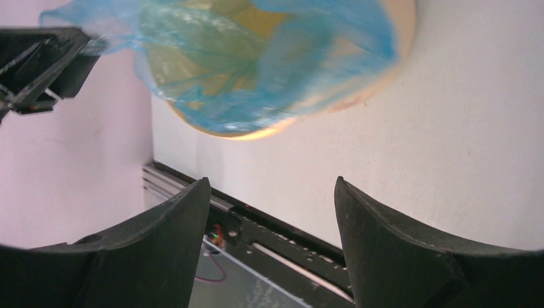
**Question:** Find the depth of the spot at pixel (x=206, y=210). (Unit: inches)
**Answer:** 5.6

**Question:** At what distance from the camera does the spot at pixel (x=376, y=205) appear (inches)?
**Answer:** 4.2

**Question:** How much more depth does the spot at pixel (x=480, y=231) have than the spot at pixel (x=22, y=51) (inches)?
**Answer:** 4.3

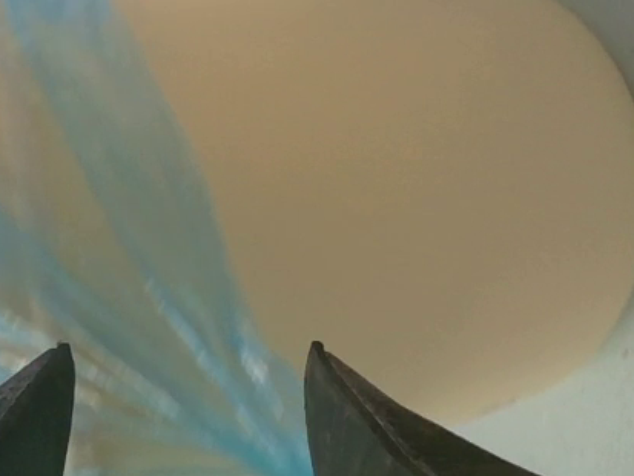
**Question:** Find the depth of the bin located at (x=413, y=175). (Unit: inches)
**Answer:** 8.7

**Question:** At what distance from the camera does the spot at pixel (x=211, y=306) appear (inches)?
**Answer:** 7.1

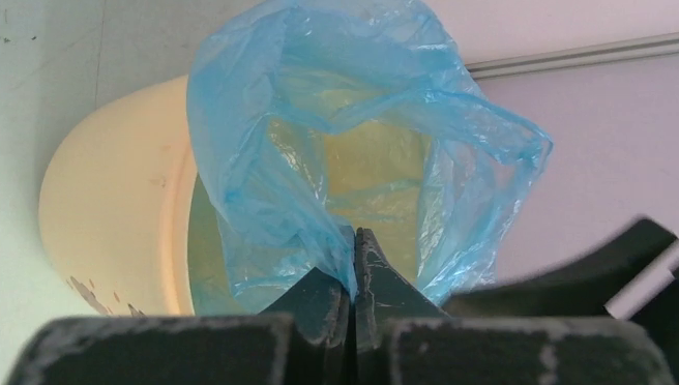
**Question:** Find the depth of the bin located at (x=116, y=204). (Unit: inches)
**Answer:** 9.6

**Question:** At what distance from the camera does the spot at pixel (x=104, y=51) appear (inches)?
**Answer:** 15.6

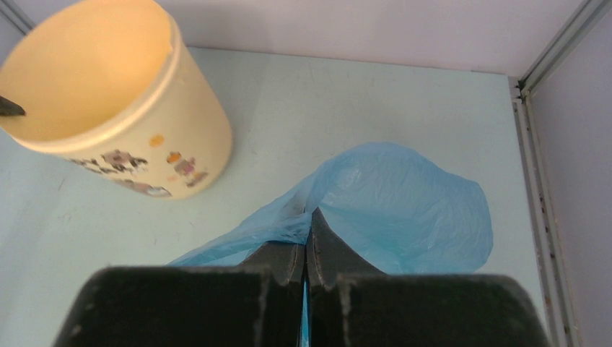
**Question:** Find the depth of the bin located at (x=108, y=101). (Unit: inches)
**Answer:** 19.0

**Question:** At what distance from the camera does the spot at pixel (x=224, y=27) appear (inches)?
**Answer:** 27.1

